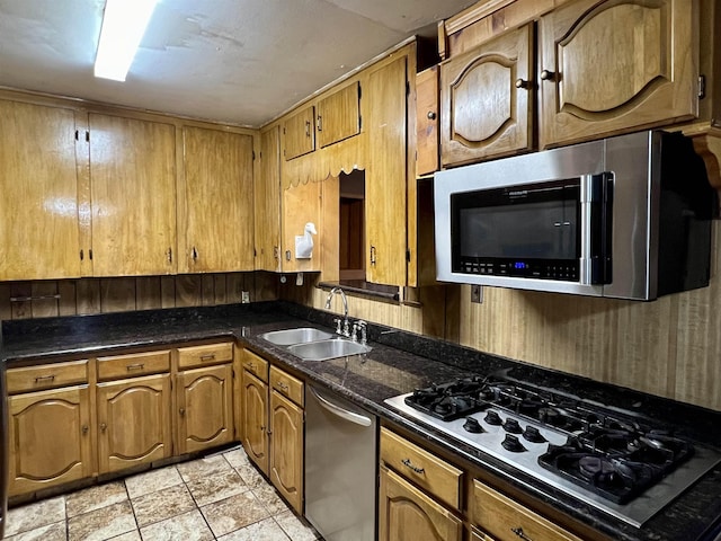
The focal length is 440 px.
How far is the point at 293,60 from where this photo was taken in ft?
7.04

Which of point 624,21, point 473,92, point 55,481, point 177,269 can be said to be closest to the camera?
point 624,21

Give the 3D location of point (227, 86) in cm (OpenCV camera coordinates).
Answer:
(-76, -104, 251)

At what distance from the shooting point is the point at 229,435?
3.04m

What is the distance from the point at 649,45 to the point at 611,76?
0.33 feet

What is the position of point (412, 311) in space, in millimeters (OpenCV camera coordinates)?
(281, 221, 2381)

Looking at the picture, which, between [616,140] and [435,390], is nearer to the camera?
[616,140]

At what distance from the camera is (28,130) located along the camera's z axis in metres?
2.61

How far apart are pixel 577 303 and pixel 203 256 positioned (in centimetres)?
252

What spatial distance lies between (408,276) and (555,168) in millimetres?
862

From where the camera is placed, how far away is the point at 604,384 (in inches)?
61.6

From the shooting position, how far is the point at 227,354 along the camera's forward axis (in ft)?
9.78

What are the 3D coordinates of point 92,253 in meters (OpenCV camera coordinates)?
(-1.71, -0.11, 2.84)

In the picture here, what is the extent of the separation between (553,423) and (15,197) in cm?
304

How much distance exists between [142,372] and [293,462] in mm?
1142

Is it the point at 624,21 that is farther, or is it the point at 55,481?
the point at 55,481

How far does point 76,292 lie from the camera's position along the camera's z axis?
2996 millimetres

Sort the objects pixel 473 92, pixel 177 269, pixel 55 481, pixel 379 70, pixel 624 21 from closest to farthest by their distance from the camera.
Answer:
1. pixel 624 21
2. pixel 473 92
3. pixel 379 70
4. pixel 55 481
5. pixel 177 269

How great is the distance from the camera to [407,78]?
1.95 m

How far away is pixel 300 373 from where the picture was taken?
2176 mm

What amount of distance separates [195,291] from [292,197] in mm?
1087

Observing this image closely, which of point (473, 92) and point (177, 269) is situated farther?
point (177, 269)

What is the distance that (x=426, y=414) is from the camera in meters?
1.52
